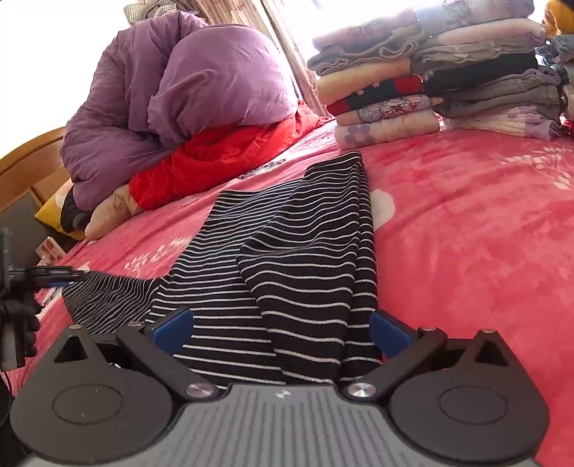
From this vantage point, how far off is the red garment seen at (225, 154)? 65.9 centimetres
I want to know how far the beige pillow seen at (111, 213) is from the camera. 71.9 centimetres
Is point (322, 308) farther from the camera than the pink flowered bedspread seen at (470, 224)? No
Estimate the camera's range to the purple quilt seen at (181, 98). 61.0 centimetres
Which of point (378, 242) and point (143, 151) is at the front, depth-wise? Point (378, 242)
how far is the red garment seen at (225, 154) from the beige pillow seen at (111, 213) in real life 41.0 centimetres
